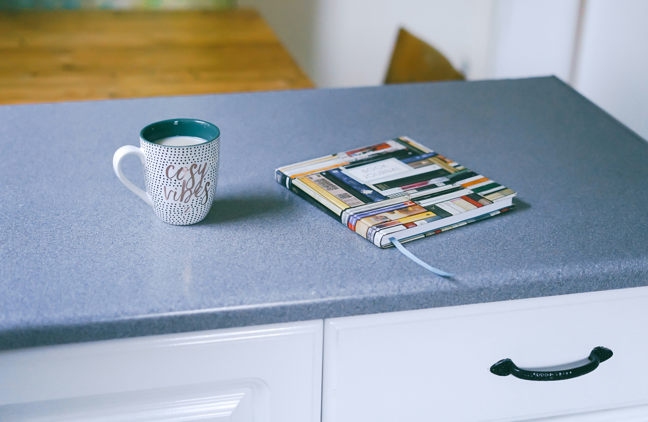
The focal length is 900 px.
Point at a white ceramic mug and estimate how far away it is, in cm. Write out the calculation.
Position in the image: (176, 169)
Endpoints: (171, 120), (181, 225)
Apparent size = √((181 − 171)² + (225 − 120)²) = 105 px
Real size ≈ 10.2 cm
Depth = focal length × real size / apparent size = 900 × 10.2 / 105 = 87.4 cm
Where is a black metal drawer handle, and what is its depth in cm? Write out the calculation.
Position in the image: (553, 372)
Endpoints: (490, 371), (611, 356)
Apparent size = √((611 − 490)² + (371 − 356)²) = 122 px
Real size ≈ 11.9 cm
Depth = focal length × real size / apparent size = 900 × 11.9 / 122 = 87.8 cm
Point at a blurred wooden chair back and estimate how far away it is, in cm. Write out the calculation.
Position in the image: (418, 62)
Endpoints: (391, 54), (464, 77)
Apparent size = √((464 − 391)² + (77 − 54)²) = 77 px
Real size ≈ 18.1 cm
Depth = focal length × real size / apparent size = 900 × 18.1 / 77 = 211.6 cm
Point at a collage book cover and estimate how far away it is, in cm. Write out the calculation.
Position in the image: (396, 190)
Endpoints: (277, 179), (514, 206)
Apparent size = √((514 − 277)² + (206 − 179)²) = 239 px
Real size ≈ 24.8 cm
Depth = focal length × real size / apparent size = 900 × 24.8 / 239 = 93.4 cm
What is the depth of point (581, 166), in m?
1.041
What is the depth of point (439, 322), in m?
0.842
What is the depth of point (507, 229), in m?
0.896
